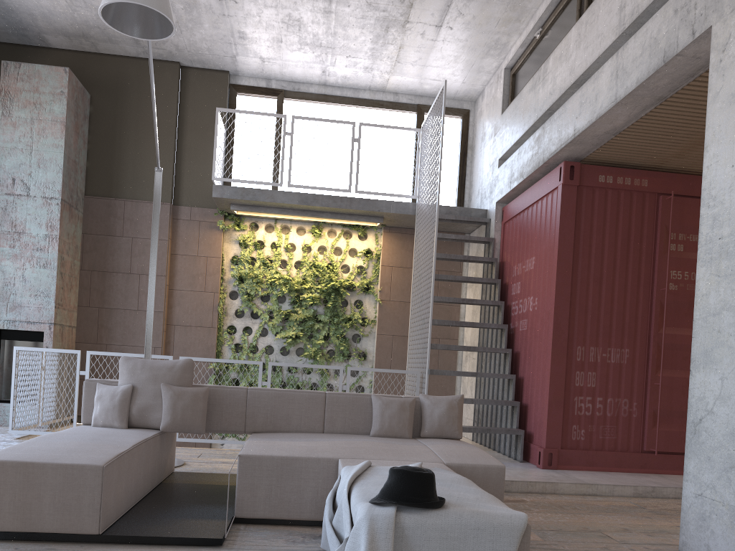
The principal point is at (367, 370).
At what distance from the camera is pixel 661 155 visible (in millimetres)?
6140

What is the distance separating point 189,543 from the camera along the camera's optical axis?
3349 millimetres

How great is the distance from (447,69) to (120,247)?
511 cm

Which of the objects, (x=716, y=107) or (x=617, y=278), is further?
(x=617, y=278)

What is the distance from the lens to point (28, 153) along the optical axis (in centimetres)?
783

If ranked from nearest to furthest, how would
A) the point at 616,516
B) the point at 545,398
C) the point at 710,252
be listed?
the point at 710,252 < the point at 616,516 < the point at 545,398

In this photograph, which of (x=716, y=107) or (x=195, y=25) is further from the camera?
(x=195, y=25)

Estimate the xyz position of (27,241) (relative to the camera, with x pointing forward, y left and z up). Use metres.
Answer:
(7.84, 4.23, 1.61)

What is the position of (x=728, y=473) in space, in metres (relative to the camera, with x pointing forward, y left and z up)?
(3.49, -2.00, -0.57)

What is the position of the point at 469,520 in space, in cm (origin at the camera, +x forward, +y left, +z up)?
(242, -39, -58)

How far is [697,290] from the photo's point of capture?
3865 millimetres

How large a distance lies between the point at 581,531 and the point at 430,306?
3.46 m

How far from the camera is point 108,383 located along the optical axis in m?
4.85

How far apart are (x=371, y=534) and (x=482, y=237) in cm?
644

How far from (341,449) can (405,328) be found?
5.25 meters

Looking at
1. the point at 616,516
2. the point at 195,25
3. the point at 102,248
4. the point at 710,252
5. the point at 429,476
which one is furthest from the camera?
the point at 102,248

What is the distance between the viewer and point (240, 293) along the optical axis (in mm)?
9162

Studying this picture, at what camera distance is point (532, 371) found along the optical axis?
683 cm

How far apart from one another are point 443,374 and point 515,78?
13.2 ft

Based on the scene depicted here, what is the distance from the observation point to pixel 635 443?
645 centimetres

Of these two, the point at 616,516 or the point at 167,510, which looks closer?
the point at 167,510

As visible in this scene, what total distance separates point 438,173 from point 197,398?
13.0ft

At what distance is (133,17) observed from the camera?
380 cm
